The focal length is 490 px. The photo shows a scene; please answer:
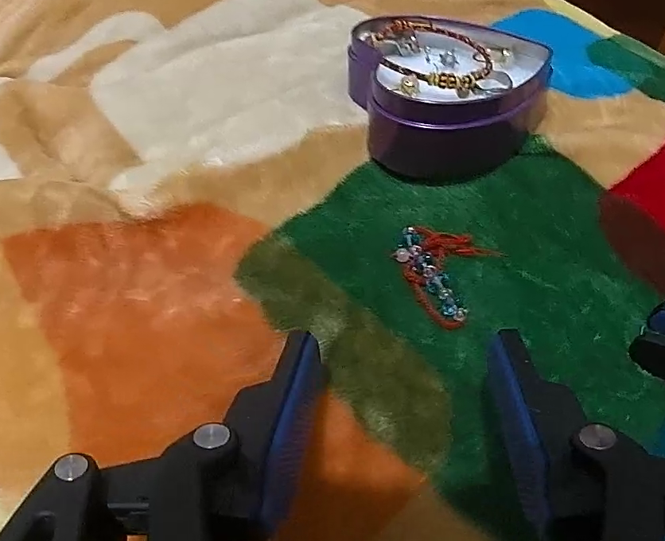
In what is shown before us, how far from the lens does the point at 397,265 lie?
0.172 metres

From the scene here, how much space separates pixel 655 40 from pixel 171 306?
188.3 centimetres

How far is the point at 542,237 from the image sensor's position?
0.580ft

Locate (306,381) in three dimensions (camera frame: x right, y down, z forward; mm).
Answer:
(-6, 25, 107)

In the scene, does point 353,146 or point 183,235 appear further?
point 353,146

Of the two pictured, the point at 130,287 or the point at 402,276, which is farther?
the point at 402,276

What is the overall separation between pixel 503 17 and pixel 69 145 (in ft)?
0.908

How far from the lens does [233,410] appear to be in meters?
0.095

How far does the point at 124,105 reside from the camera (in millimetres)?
229

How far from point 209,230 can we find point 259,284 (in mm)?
36

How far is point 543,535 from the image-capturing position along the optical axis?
0.217ft

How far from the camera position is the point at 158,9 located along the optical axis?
0.871 feet

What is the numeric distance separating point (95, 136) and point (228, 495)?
7.87 inches

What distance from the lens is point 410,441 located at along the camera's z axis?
13.0 cm

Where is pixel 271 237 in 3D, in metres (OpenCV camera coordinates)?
(-0.023, -0.012, 0.180)

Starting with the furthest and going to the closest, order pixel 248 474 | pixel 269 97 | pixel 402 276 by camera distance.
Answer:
pixel 269 97 → pixel 402 276 → pixel 248 474

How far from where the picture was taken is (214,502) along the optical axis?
0.239ft

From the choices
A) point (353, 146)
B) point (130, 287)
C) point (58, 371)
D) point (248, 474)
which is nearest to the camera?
point (248, 474)

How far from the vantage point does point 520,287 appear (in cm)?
16.5

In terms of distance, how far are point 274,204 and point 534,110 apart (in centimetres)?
12.2

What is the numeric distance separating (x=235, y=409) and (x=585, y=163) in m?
0.185

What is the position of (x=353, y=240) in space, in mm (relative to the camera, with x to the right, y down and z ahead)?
(8, -11, 180)
